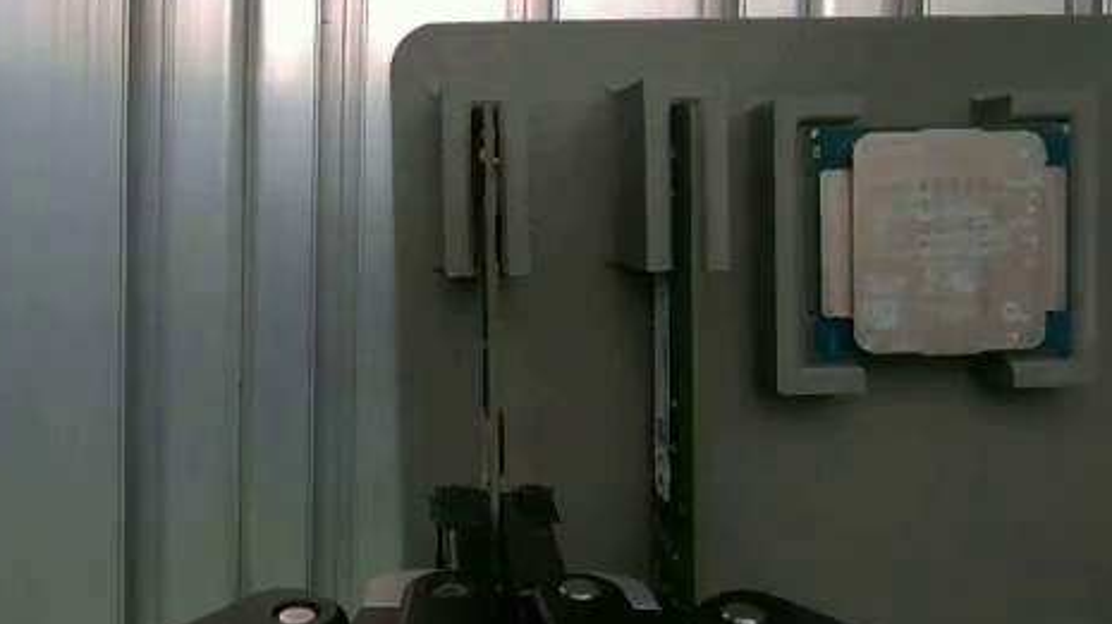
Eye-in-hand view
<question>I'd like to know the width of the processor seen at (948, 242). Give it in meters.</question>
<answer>0.049</answer>
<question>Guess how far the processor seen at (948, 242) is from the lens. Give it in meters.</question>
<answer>0.177</answer>
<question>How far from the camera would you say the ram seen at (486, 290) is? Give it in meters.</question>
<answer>0.166</answer>
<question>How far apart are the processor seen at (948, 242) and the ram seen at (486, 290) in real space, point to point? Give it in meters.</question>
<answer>0.089</answer>
